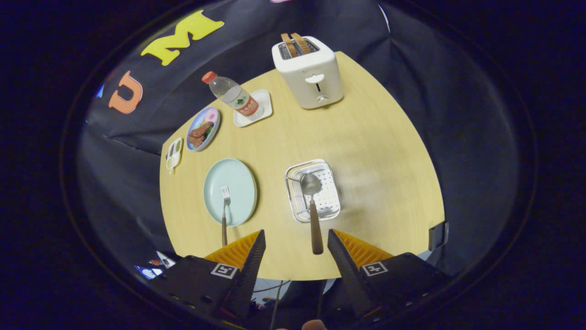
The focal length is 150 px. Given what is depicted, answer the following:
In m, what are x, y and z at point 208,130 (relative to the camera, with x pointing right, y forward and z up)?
(-0.345, 0.479, 0.161)

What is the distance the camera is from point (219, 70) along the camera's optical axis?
462 mm

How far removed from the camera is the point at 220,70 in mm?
465

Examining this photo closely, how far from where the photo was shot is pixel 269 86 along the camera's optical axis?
0.436m

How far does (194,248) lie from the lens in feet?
1.287

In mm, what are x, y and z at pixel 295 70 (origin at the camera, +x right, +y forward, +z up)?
(-4, 214, 202)

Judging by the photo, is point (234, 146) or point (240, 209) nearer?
point (240, 209)

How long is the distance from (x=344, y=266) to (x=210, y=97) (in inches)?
35.12

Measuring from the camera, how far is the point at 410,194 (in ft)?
0.765

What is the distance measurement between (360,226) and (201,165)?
1.795 ft

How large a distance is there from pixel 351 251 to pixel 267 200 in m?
0.277

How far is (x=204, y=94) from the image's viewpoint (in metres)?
0.570

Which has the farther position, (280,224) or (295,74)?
(280,224)

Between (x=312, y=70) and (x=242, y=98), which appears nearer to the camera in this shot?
(x=312, y=70)

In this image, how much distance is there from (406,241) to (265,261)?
13.50 inches

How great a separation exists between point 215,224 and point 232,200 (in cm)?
12.9

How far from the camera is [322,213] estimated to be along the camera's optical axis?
0.922ft

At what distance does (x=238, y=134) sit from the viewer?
1.404 feet

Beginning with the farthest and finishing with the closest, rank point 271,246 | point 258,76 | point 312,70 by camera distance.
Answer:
1. point 258,76
2. point 271,246
3. point 312,70

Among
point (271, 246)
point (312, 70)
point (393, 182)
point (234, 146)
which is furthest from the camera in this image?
point (234, 146)

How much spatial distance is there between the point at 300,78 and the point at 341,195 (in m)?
0.280

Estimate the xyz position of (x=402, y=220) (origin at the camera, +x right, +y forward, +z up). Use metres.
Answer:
(0.216, 0.225, -0.125)

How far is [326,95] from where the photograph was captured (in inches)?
11.44
